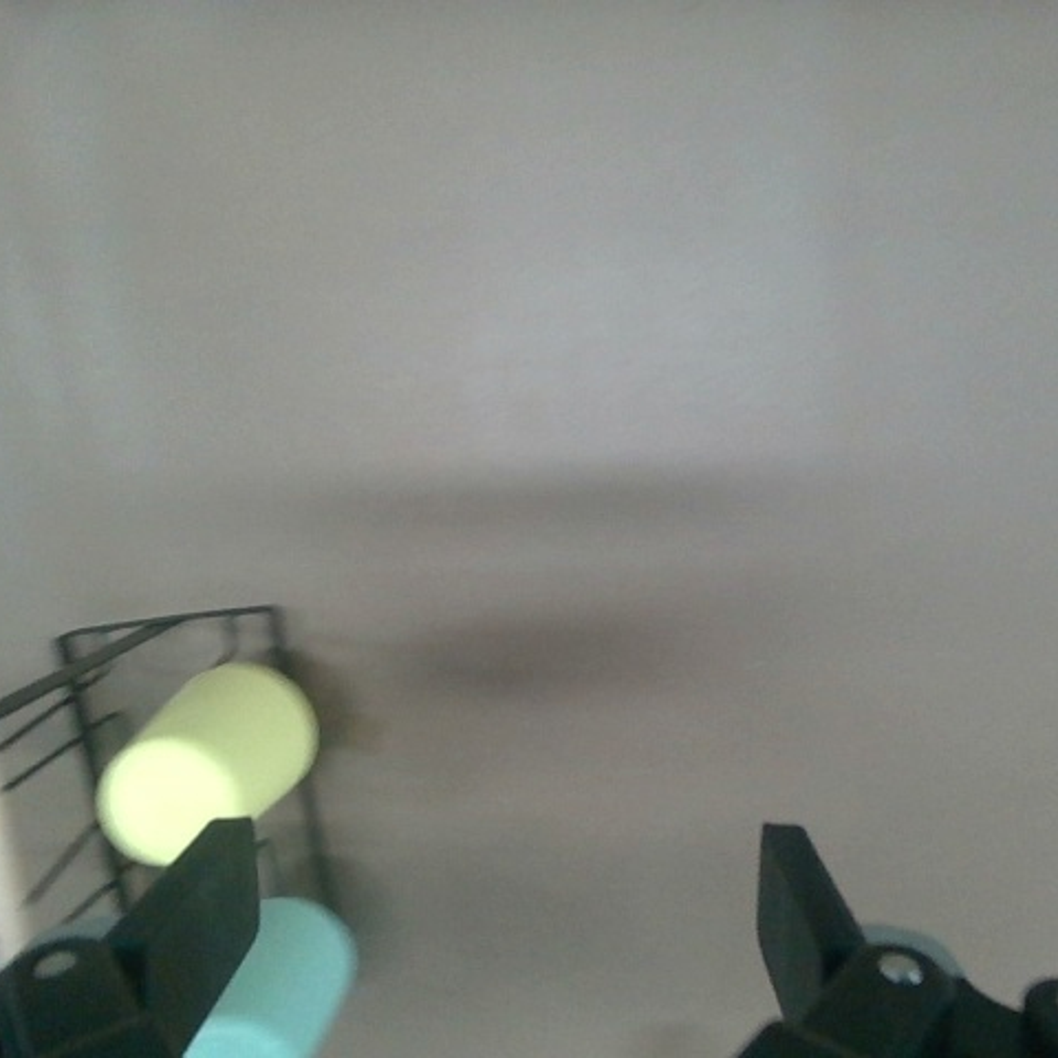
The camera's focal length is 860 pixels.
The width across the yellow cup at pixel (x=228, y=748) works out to 0.063 meters.
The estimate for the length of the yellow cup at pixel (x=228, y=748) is 0.109 meters.
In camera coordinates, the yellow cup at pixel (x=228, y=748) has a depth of 0.376 meters.
